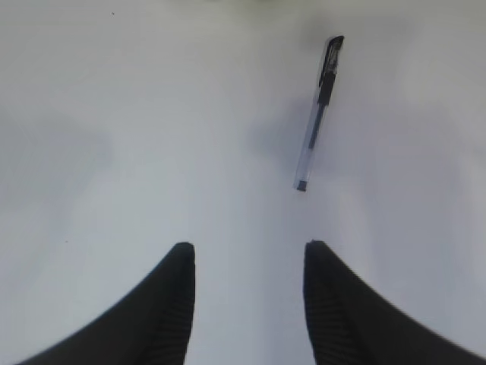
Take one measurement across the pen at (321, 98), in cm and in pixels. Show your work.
Real span ~ 14.9 cm
Opposite edges: (299, 190), (337, 37)
Apparent span = sqrt((337 - 299)**2 + (190 - 37)**2) = 158 px
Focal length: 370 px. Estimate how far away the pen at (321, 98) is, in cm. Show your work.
Distance = focal length * real span / apparent span = 370 * 14.9 / 158 = 34.9 cm
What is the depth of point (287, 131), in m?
0.342
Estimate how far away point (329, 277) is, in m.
0.093
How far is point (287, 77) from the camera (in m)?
0.349
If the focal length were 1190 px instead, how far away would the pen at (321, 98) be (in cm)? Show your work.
Distance = focal length * real span / apparent span = 1190 * 14.9 / 158 = 112.2 cm
